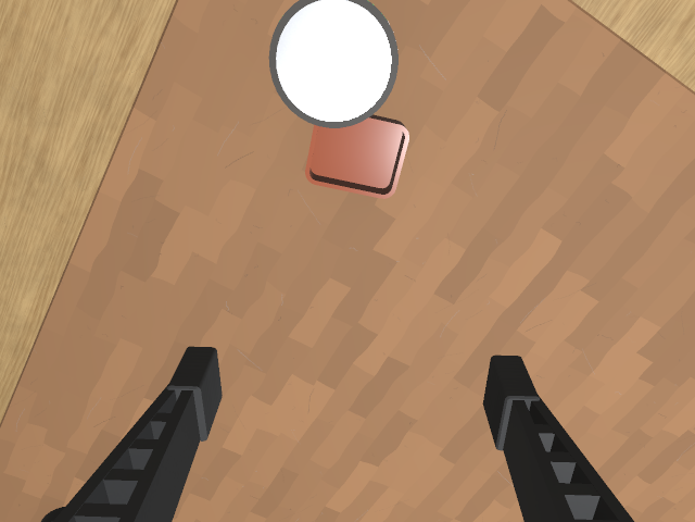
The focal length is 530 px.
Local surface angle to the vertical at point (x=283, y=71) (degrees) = 89
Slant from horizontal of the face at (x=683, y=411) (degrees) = 0
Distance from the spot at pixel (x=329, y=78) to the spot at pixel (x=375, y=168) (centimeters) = 14.5
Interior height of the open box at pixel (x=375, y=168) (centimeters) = 1.7
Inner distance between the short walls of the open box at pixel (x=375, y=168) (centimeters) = 6.3
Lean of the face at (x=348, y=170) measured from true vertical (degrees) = 90
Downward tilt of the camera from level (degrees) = 66
